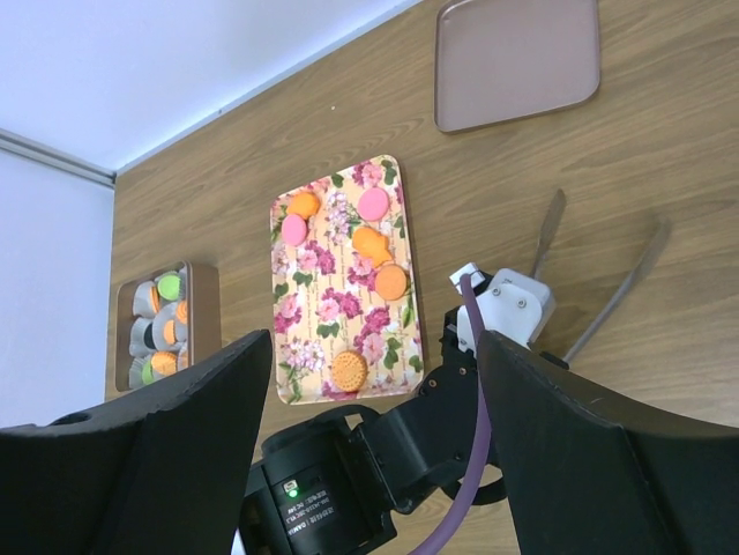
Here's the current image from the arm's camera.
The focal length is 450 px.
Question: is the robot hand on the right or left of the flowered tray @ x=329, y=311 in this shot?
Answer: right

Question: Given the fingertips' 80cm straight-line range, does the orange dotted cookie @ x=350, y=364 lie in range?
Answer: Yes.

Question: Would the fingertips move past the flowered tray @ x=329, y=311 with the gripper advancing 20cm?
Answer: No.

